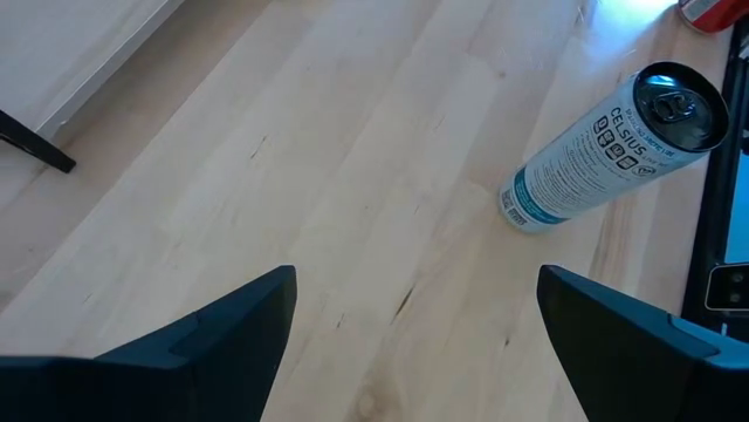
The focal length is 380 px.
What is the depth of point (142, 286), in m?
0.27
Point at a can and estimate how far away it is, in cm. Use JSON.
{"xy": [651, 129], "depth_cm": 19.0}
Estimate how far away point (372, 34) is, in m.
0.37
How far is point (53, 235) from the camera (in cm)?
26.5
